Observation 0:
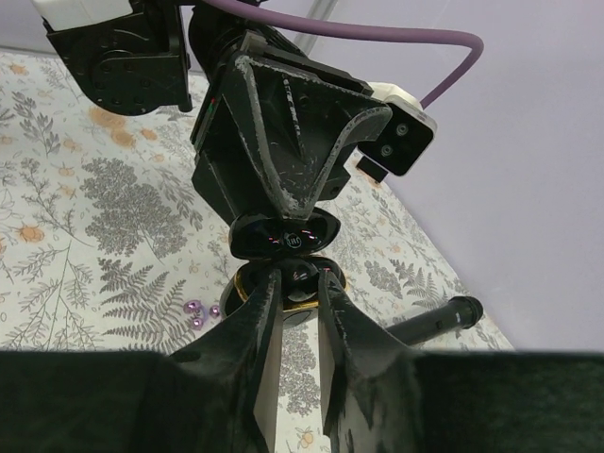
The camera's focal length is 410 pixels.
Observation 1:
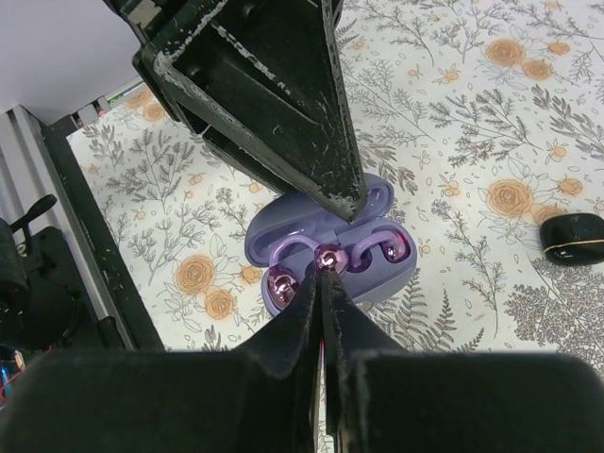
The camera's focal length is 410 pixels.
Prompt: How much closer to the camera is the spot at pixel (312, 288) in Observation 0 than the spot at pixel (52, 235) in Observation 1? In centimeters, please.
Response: 28

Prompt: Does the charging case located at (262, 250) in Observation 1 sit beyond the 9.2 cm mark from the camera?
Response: yes

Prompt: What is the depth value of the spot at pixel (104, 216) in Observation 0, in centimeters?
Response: 44

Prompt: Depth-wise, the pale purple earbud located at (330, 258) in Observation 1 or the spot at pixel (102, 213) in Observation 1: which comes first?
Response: pale purple earbud located at (330, 258) in Observation 1

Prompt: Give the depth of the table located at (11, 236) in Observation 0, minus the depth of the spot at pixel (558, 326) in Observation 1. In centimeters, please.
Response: 7

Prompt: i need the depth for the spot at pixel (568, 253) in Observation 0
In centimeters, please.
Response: 60

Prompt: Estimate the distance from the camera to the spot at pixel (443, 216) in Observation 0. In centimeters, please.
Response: 73

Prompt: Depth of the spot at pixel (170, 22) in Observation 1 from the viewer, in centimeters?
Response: 13

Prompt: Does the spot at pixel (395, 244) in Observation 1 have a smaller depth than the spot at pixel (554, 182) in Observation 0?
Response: yes

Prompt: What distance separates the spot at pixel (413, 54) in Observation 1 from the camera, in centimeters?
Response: 46

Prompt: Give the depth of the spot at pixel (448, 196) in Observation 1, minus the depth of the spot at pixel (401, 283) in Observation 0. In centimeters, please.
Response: -25

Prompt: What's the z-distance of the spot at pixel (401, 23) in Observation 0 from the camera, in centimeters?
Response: 73

